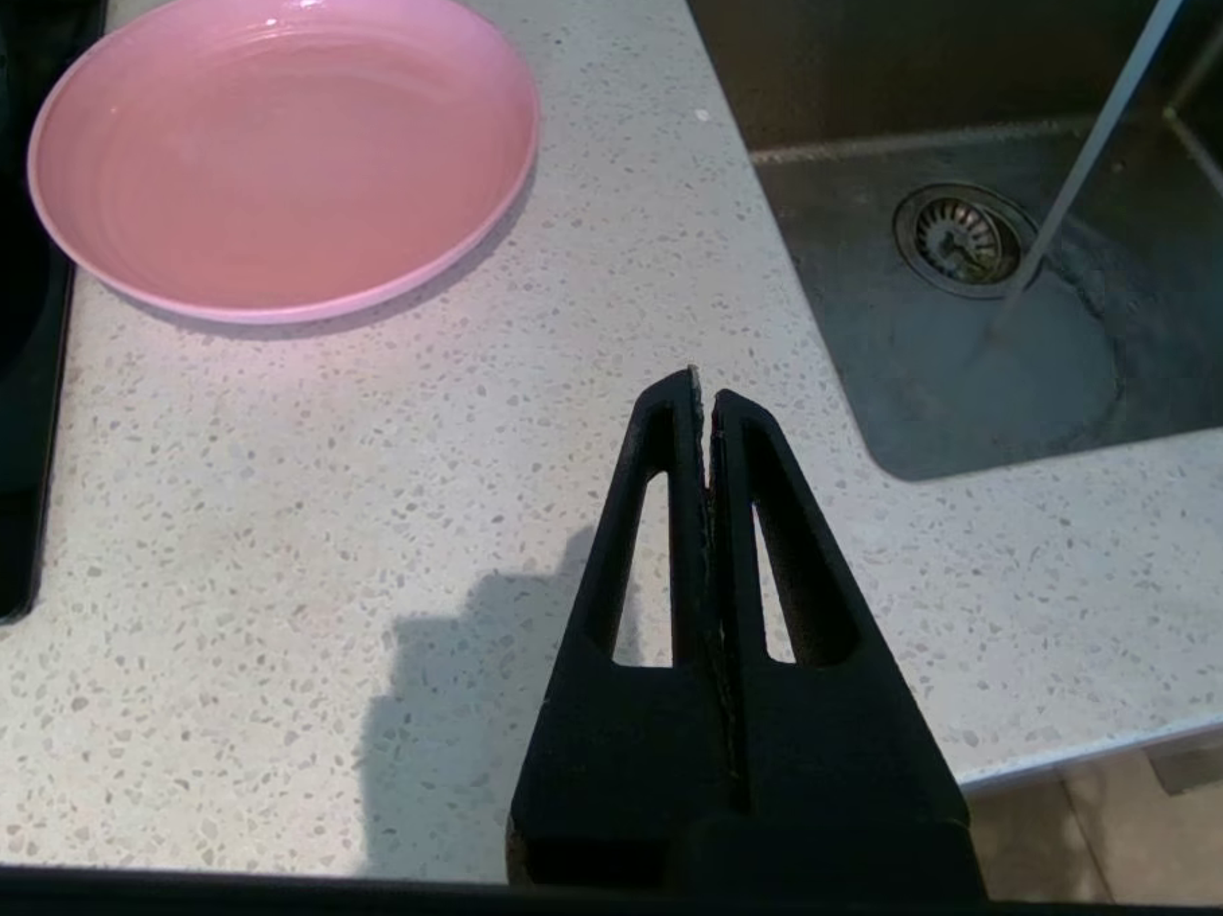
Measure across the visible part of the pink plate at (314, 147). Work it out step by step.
Physical size ≈ 19.2 cm
Endpoints: (26, 159), (539, 139)
Size in pixels = √((539 - 26)² + (159 - 139)²) = 513 px
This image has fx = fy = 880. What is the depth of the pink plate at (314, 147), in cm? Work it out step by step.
Depth = focal length · physical size / size in pixels = 880 · 19.2 / 513 = 32.9 cm
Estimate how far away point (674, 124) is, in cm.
37.8
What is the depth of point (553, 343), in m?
0.319
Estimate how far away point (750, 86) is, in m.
0.636
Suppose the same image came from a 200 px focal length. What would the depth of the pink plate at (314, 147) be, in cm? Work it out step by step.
Depth = focal length · physical size / size in pixels = 200 · 19.2 / 513 = 7.5 cm
